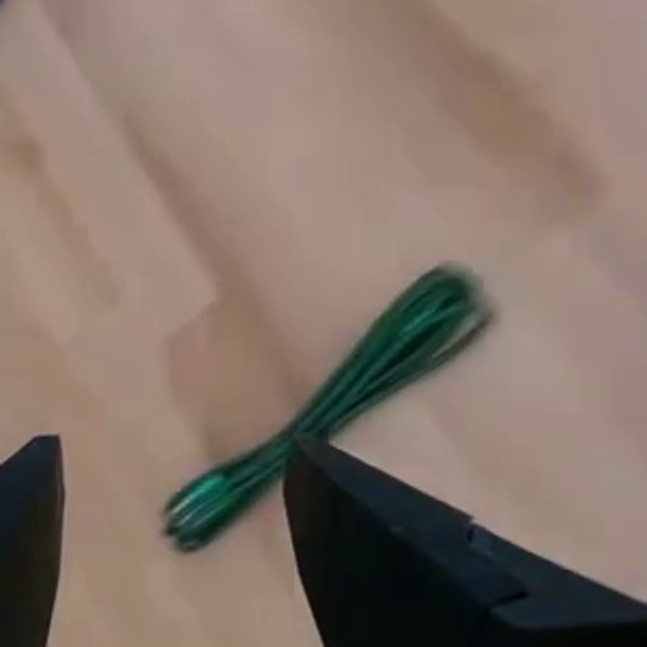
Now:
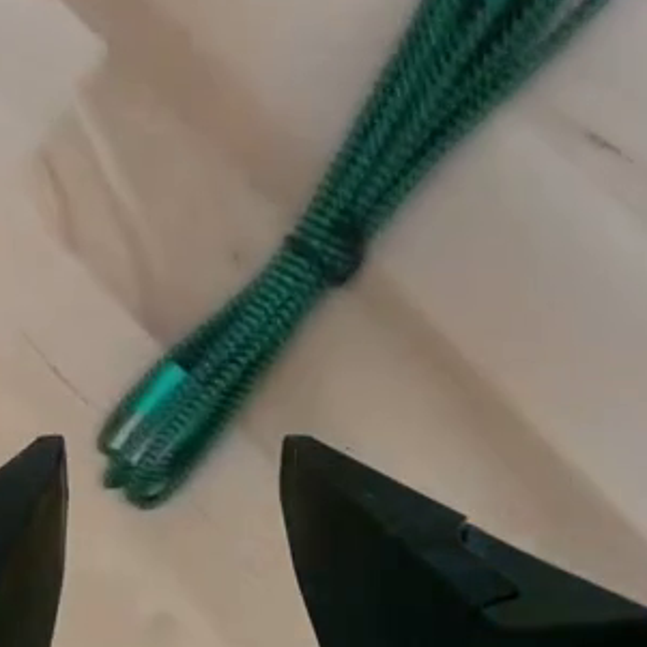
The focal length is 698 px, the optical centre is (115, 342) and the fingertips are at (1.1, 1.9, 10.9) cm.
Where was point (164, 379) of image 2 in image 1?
[210, 480]
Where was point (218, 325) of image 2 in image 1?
[243, 459]
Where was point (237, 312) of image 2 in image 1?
[255, 455]
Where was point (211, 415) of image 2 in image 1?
[233, 505]
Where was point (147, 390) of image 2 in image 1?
[198, 484]
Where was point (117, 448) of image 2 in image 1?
[172, 515]
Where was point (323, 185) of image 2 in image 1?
[309, 402]
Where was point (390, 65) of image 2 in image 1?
[350, 355]
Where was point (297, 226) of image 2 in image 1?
[293, 419]
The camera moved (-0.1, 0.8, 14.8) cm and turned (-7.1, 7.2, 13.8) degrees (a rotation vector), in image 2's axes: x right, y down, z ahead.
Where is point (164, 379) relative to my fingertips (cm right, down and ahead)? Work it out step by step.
Match in image 1: (210, 480)
Lens distortion: small, but there's too little parallax to triangulate reliably
Depth ~ 16.7 cm
Right of the camera = (x - centre x) * depth / focal length = (164 - 115) * 16.7 / 698 = 1.2 cm
Down from the camera = (y - centre y) * depth / focal length = (379 - 342) * 16.7 / 698 = 0.9 cm
From the fingertips = (right, down, depth) - fingertips = (1.2, 0.9, 16.7) - (1.1, 1.9, 10.9) = (0.1, -1.0, 5.8) cm
Would closing now pinch that exact spot? no
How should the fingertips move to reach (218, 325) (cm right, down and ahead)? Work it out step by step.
Match in image 1: (243, 459)
Lens distortion: small
With the camera's turn undone = (243, 459) rotated by (7.1, -7.2, -13.8) degrees = (167, 348)
Disparity in x = 167 - 218 = -51 px
Pixels from centre = 167 - 115 = 52 px
Depth = (focal length * move right - pixels from centre * move ahead) / disparity = (698 * (-0.1) - 52 * 14.8) / (-51) = (-69.8 - 769.6) / (-51) = -839.4 / (-51) = 16.5 cm
Right of the camera = (x - centre x) * depth / focal length = (218 - 115) * 16.5 / 698 = 2.4 cm
Down from the camera = (y - centre y) * depth / focal length = (325 - 342) * 16.5 / 698 = -0.4 cm
From the fingertips = (right, down, depth) - fingertips = (2.4, -0.4, 16.5) - (1.1, 1.9, 10.9) = (1.3, -2.3, 5.6) cm
Would closing now pinch that exact spot? no
